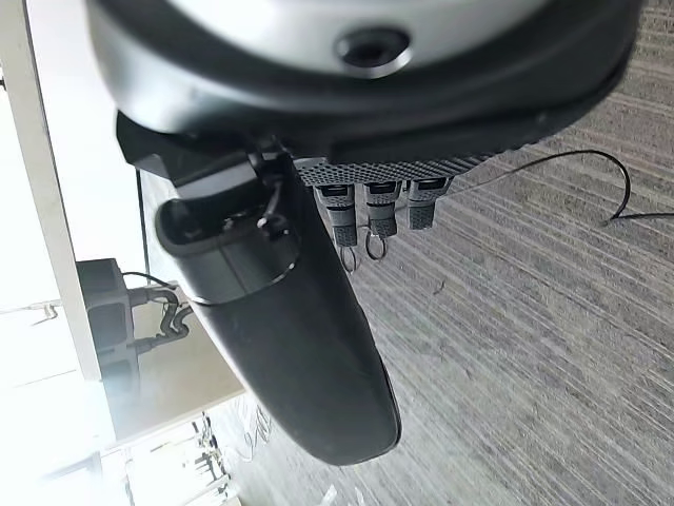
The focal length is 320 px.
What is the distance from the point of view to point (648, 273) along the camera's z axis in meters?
0.46

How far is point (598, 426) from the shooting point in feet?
1.76

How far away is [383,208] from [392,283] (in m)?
0.65

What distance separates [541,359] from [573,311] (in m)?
0.11

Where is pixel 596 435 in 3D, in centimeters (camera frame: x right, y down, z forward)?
(44.4, 29.2, 53.8)

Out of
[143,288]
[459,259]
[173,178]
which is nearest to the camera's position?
[173,178]

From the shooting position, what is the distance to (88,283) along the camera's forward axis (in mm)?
1041

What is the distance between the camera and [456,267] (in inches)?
26.64

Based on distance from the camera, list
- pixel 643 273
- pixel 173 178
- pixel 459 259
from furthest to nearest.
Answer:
pixel 459 259
pixel 643 273
pixel 173 178

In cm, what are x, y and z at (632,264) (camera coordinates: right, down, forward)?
(44.4, -0.1, 47.4)

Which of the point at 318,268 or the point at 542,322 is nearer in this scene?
the point at 318,268

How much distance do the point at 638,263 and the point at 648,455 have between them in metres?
0.31

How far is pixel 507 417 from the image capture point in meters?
0.65

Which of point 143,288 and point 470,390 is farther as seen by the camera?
point 143,288

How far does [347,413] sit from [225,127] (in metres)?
0.07

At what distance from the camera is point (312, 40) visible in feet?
0.14

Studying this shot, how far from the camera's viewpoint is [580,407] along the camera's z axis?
551mm

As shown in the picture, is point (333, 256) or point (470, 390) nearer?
point (333, 256)

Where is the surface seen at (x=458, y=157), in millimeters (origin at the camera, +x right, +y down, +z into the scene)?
(27, -24, 70)

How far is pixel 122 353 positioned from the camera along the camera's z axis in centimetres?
122.0

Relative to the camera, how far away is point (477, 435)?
70.5 cm

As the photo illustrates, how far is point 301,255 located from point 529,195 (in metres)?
0.61

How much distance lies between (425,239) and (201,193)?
27.51 inches
